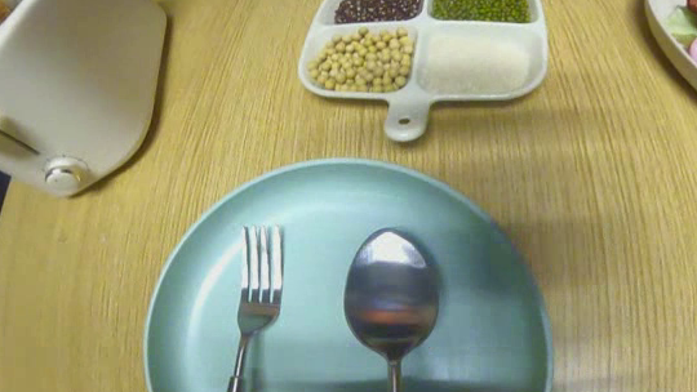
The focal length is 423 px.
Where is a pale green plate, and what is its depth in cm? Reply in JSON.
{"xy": [463, 349], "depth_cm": 19.2}
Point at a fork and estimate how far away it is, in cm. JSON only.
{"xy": [243, 362], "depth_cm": 19.6}
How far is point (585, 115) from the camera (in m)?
0.23
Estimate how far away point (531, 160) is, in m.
0.22
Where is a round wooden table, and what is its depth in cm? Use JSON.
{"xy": [658, 285], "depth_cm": 19.1}
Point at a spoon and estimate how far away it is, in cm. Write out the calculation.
Location: (393, 298)
Opposite edges: (351, 330), (430, 330)
Size in the image = 430 - 351 = 79 px
Physical size ≈ 3.4 cm
Distance from the camera = focal length × physical size / size in the image = 423 × 3.4 / 79 = 18.2 cm
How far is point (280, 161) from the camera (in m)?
0.25
